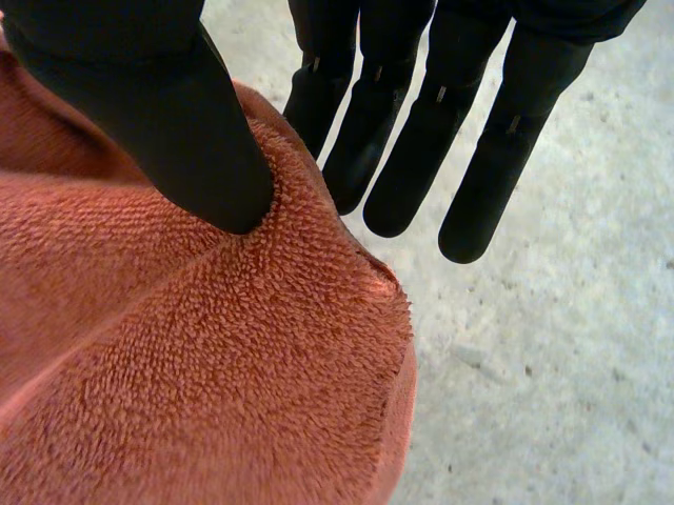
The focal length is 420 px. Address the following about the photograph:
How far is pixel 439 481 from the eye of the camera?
459 millimetres

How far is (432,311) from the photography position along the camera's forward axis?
0.513m

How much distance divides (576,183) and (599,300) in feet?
0.531

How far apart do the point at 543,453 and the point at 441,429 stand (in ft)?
0.396

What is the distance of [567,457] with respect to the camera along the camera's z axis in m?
0.473

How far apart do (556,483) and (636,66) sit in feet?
1.980

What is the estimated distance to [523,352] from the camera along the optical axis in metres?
0.504

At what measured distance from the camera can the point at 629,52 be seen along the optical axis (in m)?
0.631

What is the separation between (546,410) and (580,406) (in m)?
0.043

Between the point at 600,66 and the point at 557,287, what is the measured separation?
1.174 ft

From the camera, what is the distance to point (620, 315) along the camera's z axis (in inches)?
20.46

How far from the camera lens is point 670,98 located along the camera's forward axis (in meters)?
0.613

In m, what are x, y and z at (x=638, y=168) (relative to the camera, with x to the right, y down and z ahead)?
(0.430, -0.113, 0.579)

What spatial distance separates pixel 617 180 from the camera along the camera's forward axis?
0.572 m

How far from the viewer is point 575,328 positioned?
20.24 inches

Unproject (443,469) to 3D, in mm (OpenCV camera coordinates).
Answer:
(124, 248, 463)

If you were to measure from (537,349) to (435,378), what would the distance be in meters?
0.133

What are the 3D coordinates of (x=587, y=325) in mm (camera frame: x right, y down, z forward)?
(318, 96, 516)
